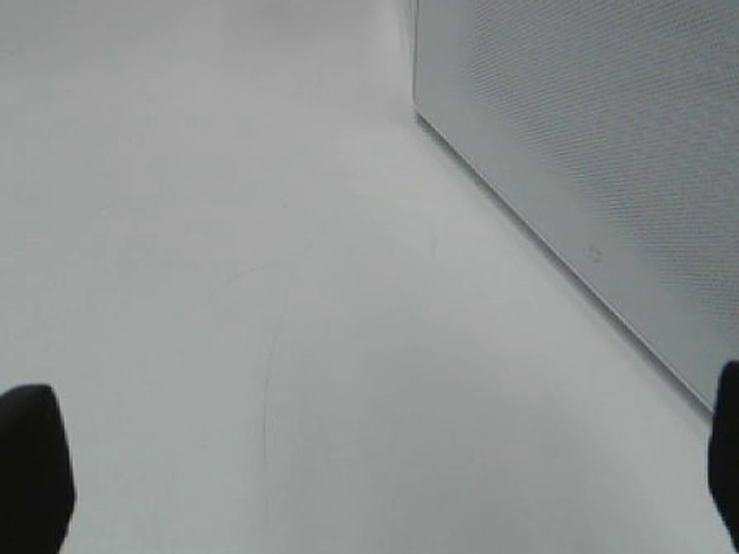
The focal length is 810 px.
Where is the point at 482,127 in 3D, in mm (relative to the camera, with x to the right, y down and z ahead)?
(68, -90, 488)

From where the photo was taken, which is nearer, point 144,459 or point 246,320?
point 144,459

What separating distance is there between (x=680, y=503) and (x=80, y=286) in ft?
1.114

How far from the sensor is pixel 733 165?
0.325 meters

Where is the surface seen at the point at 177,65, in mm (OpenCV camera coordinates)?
(-143, -158, 608)

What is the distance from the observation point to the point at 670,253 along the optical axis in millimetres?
382

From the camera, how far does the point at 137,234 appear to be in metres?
0.499

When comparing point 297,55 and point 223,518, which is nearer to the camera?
point 223,518

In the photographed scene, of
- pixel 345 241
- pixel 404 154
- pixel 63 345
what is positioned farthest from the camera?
pixel 404 154

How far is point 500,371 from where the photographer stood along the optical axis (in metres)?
0.428

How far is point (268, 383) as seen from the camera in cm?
42.8

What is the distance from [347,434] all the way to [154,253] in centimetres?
17.0

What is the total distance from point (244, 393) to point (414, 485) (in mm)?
101

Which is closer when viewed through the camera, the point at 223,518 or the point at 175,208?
the point at 223,518

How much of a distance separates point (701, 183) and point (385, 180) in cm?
22.3

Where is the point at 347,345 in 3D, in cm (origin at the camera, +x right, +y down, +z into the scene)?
(-1.2, 3.7, 44.2)

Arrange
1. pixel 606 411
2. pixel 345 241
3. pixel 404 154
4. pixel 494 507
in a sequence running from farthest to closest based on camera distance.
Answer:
1. pixel 404 154
2. pixel 345 241
3. pixel 606 411
4. pixel 494 507

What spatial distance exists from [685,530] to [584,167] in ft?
0.586

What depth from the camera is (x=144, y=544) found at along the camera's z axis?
376 mm

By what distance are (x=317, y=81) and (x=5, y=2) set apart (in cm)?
28.0

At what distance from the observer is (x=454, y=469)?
394 millimetres

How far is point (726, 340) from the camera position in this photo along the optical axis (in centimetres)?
37.4

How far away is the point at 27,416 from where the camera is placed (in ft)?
0.362
